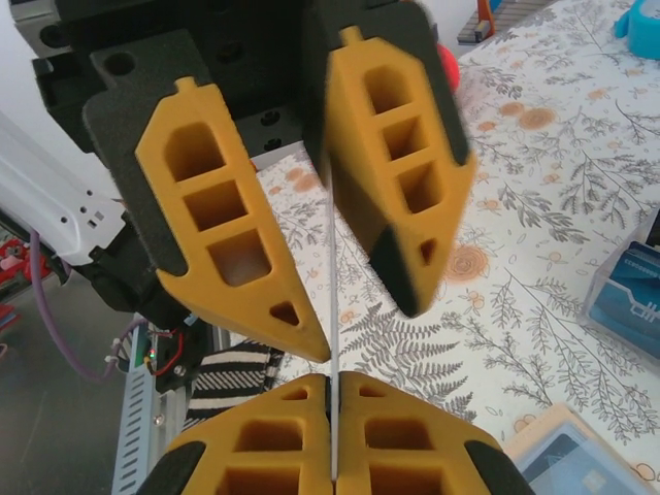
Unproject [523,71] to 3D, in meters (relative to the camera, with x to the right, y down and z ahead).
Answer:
(0.261, -0.238, 0.547)

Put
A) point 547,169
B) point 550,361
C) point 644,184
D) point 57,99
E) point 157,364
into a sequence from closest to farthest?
1. point 57,99
2. point 550,361
3. point 644,184
4. point 547,169
5. point 157,364

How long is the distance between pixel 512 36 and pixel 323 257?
0.461 m

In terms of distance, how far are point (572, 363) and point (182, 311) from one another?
396 mm

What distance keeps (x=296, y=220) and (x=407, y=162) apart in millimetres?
457

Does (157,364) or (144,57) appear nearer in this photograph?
(144,57)

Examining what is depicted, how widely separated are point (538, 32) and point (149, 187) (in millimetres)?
692

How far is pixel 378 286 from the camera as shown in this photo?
0.411m

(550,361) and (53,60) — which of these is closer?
(53,60)

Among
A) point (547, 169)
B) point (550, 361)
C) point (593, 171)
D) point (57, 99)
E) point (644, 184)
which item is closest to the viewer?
point (57, 99)

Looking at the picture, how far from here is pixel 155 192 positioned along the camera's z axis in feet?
0.258

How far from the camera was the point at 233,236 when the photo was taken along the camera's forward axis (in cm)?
8.2

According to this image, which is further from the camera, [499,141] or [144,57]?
[499,141]

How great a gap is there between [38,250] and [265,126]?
1.128ft

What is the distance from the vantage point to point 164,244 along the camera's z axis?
0.259 ft

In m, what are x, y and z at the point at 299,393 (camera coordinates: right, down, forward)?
(-0.006, 0.029, 0.081)

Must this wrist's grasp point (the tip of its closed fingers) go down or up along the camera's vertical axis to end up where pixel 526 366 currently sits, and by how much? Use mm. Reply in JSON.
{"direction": "down", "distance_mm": 56}

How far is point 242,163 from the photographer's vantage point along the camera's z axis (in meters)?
0.083

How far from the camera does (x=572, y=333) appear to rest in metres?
0.303

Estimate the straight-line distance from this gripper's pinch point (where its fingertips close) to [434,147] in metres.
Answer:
0.062

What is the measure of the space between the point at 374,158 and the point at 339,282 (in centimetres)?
35.1

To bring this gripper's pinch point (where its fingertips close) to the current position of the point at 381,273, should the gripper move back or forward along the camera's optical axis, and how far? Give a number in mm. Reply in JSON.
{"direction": "forward", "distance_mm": 18}

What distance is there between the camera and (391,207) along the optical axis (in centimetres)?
9.2

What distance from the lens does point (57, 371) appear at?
548 millimetres

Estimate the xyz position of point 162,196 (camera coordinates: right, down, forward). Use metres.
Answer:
(-0.033, -0.010, 0.079)

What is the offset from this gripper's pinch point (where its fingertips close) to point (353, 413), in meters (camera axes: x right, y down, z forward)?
(0.003, -0.004, -0.021)

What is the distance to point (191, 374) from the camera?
1.397ft
